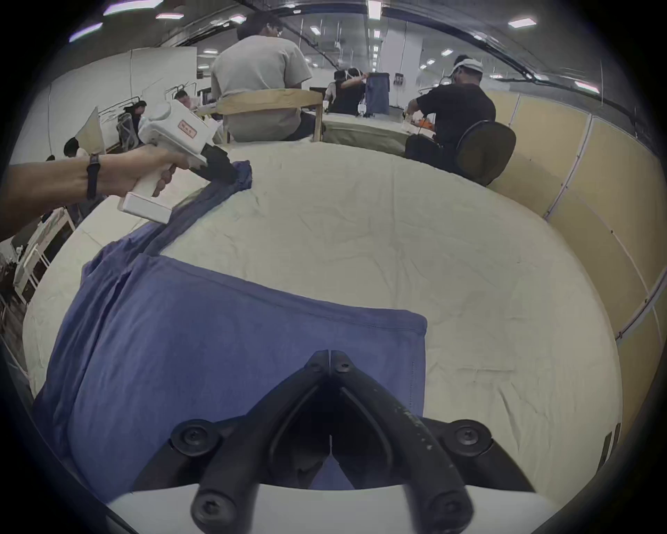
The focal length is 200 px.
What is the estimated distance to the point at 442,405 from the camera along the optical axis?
0.137m

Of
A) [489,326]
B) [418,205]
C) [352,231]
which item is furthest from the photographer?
[418,205]

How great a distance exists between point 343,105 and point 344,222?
262.9cm

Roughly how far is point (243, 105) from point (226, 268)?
79.8 centimetres

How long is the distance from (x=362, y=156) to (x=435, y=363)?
62.4 cm

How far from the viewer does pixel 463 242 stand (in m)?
0.310

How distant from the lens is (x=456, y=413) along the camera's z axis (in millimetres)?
130

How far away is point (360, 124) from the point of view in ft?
4.214

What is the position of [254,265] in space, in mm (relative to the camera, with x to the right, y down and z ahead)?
(-98, -3, 232)

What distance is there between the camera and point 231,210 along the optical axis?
0.310 meters

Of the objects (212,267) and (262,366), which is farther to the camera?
(212,267)

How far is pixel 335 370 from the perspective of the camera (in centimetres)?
8.4

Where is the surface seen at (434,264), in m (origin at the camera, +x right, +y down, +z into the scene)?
(0.145, -0.005, 0.262)

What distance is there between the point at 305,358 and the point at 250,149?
737mm

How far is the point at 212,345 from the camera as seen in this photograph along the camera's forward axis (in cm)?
15.9

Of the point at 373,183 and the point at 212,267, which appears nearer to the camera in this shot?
the point at 212,267

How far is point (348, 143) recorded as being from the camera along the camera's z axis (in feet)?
4.587

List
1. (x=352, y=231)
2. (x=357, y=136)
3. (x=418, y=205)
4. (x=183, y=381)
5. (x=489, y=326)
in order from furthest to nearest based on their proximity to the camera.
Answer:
(x=357, y=136) → (x=418, y=205) → (x=352, y=231) → (x=489, y=326) → (x=183, y=381)

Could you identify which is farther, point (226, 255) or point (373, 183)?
point (373, 183)

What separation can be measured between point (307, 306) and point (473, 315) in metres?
0.206

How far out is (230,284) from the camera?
0.681 ft

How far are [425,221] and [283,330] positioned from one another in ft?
1.016

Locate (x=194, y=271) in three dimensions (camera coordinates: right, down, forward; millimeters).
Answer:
(-180, 5, 214)
